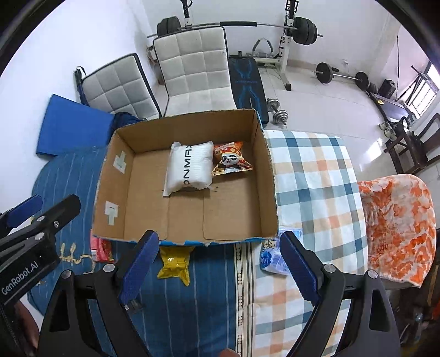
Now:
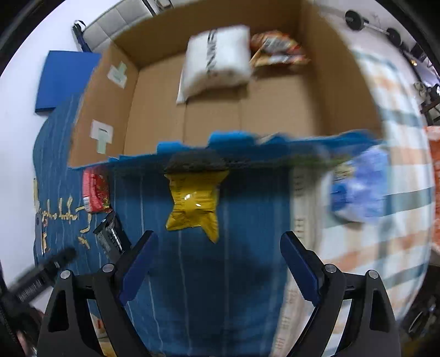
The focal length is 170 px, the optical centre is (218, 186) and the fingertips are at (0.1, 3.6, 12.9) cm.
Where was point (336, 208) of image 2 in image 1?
[264, 266]
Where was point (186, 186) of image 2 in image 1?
[170, 254]
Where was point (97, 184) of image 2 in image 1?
[103, 242]
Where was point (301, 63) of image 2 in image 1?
[246, 171]
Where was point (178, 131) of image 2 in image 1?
[165, 219]
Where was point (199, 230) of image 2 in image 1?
[178, 279]
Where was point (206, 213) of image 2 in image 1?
[182, 269]
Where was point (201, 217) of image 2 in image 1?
[179, 271]
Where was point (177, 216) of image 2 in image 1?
[165, 271]
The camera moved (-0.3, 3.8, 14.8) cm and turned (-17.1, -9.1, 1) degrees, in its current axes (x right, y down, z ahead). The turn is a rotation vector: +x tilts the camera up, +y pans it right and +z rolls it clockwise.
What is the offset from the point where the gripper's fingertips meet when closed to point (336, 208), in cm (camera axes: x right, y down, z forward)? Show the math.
Match in image 1: (264, 266)
Lens distortion: too large to triangulate
Depth by eye ≈ 17.2 cm
Right of the camera ≈ 14.6 cm
Down from the camera ≈ 2.7 cm
From the fingertips = (right, down, depth) − fingertips = (14.6, 2.7, 17.2) − (0.1, 3.6, 12.9) = (14.5, -0.9, 4.3) cm
Between the fingers? no
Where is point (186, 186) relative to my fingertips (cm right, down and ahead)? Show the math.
Match in image 1: (170, 254)
Lens distortion: too large to triangulate
Depth by eye ≈ 19.6 cm
Right of the camera = (x − centre x) × depth ÷ focal length = (186 − 218) × 19.6 ÷ 170 = -3.7 cm
Down from the camera = (y − centre y) × depth ÷ focal length = (186 − 186) × 19.6 ÷ 170 = 0.0 cm
From the fingertips = (right, down, depth) − fingertips = (-3.7, 0.0, 19.6) − (0.1, 3.6, 12.9) = (-3.8, -3.6, 6.7) cm
Between the fingers? no
